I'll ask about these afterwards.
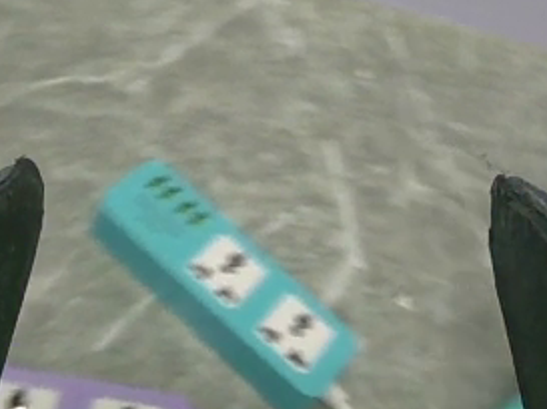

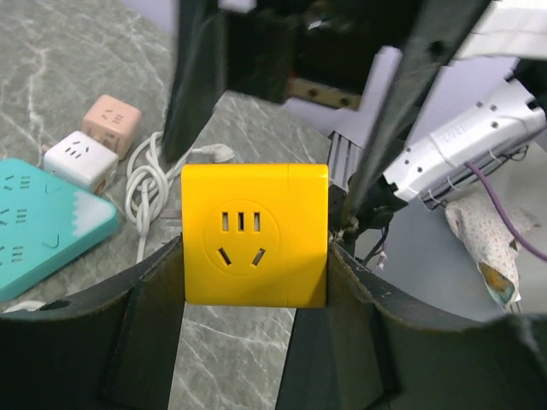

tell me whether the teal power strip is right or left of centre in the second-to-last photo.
Left
